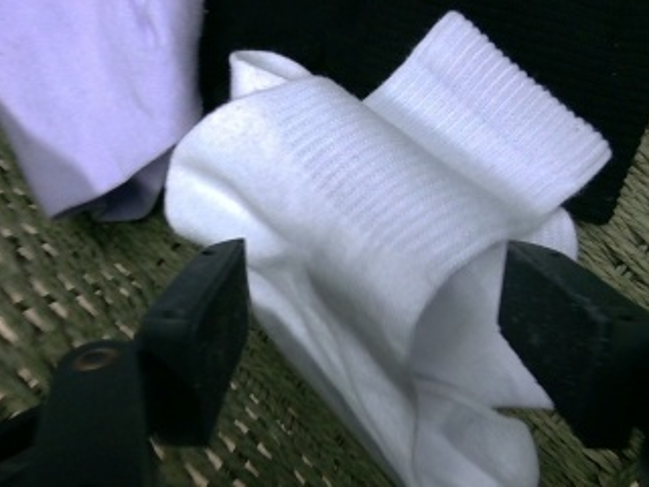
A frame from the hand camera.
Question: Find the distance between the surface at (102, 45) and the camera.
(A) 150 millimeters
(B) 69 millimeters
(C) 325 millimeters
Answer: (A)

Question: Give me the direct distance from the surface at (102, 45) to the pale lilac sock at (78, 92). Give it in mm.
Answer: 18 millimeters

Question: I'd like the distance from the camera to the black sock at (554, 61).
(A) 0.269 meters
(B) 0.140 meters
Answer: (B)

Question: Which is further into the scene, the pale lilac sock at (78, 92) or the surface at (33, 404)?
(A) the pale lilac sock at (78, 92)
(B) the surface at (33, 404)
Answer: (A)

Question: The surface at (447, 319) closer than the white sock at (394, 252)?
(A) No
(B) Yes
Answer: (A)

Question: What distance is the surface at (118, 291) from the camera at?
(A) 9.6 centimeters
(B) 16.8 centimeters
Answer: (B)

